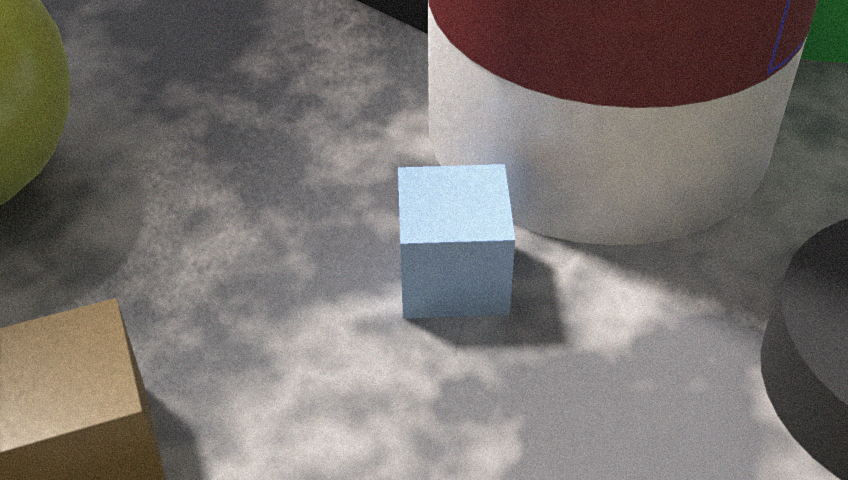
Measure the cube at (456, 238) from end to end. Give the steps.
True span ≈ 3.2 cm
Edge pixels: (455, 166), (459, 316)
Span in the image = √((459 - 455)² + (316 - 166)²) = 150 px
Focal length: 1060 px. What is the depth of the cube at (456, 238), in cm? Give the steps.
Depth = focal length · true span / span in the image = 1060 · 3.2 / 150 = 22.6 cm
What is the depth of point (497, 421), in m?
0.210
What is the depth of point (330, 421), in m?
0.211
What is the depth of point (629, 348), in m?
0.223
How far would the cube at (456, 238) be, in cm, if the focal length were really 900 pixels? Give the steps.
Depth = focal length · true span / span in the image = 900 · 3.2 / 150 = 19.2 cm
